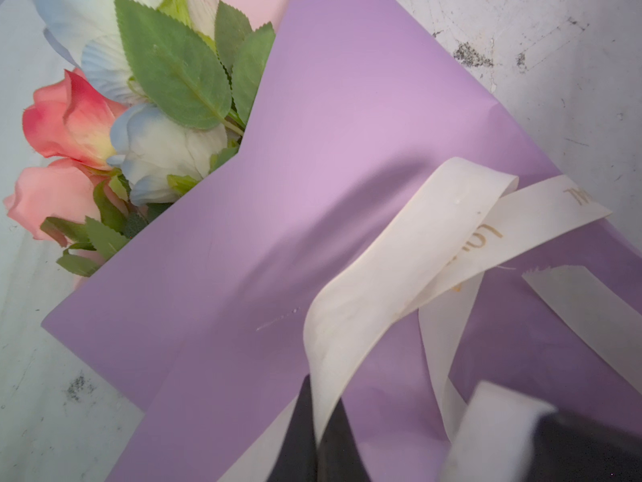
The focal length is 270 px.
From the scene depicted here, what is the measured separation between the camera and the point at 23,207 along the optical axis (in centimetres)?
16.3

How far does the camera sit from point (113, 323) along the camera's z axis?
0.481 feet

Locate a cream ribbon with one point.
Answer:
(401, 267)

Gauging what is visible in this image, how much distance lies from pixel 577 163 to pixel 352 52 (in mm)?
154

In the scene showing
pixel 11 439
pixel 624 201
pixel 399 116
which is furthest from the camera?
pixel 11 439

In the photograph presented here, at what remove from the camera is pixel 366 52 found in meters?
0.141

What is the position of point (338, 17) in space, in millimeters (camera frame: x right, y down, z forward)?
(9, -111, 143)

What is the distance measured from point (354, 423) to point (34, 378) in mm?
237

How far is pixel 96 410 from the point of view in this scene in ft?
0.626

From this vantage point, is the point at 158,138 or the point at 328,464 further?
the point at 158,138

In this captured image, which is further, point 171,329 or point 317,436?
point 171,329

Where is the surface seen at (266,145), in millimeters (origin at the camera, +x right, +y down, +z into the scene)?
(-28, -46, 141)

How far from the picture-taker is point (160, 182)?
15.0cm

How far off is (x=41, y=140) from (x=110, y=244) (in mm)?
84

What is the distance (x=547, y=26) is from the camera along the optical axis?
0.183 m

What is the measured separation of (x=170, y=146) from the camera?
0.146m

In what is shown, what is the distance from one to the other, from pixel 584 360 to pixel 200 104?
0.238 m

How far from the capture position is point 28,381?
201 mm
